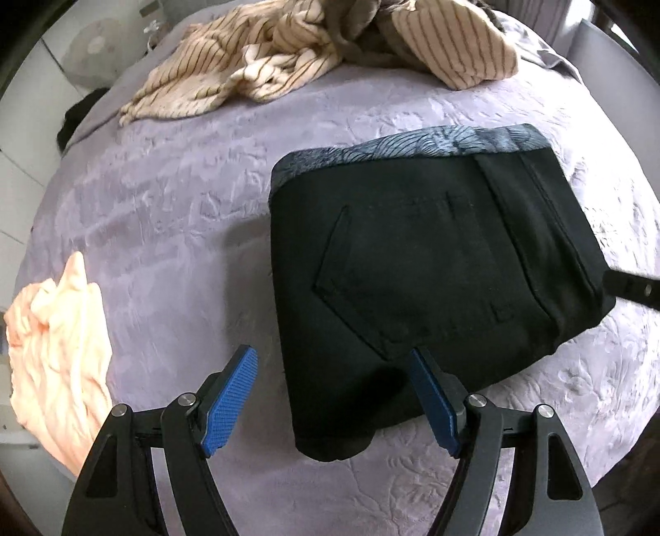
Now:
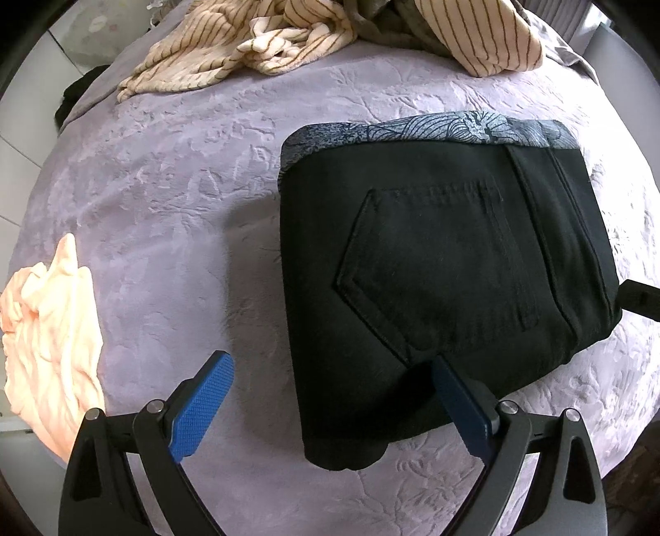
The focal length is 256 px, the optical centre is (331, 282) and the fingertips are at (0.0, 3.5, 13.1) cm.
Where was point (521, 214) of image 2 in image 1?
[492, 217]
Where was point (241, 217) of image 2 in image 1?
[238, 236]
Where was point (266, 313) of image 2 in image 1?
[262, 322]
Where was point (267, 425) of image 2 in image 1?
[264, 426]
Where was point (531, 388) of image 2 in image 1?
[517, 382]
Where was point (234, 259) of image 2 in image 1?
[232, 274]
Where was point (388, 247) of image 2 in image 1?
[361, 254]
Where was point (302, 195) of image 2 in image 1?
[288, 213]
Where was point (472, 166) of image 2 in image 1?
[441, 178]
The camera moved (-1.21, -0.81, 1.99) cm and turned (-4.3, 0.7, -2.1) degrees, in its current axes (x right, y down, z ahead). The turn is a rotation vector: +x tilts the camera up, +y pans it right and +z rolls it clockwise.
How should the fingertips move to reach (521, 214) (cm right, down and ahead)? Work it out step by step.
Match in image 1: (492, 217)
Lens distortion: too large to triangulate
Estimated depth ≈ 13.9 cm
Right of the camera ≈ 13.4 cm
Down from the camera ≈ -4.8 cm
From the fingertips = (right, down, depth) - fingertips = (13.4, -4.8, 13.9) - (0.0, 3.5, 13.1) = (13.4, -8.3, 0.8) cm
Between the fingers? no
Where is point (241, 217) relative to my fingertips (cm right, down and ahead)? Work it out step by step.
Match in image 1: (238, 236)
Lens distortion: small
Without the rotation = (238, 236) rotated by (4.3, -0.7, 2.1) degrees = (235, 212)
Parallax in x = 235 - 241 = -6 px, too small to triangulate
Estimated depth ≈ 20.9 cm
Right of the camera ≈ -7.9 cm
Down from the camera ≈ -5.7 cm
From the fingertips = (right, down, depth) - fingertips = (-7.9, -5.7, 20.9) - (0.0, 3.5, 13.1) = (-7.9, -9.2, 7.8) cm
Between the fingers? no
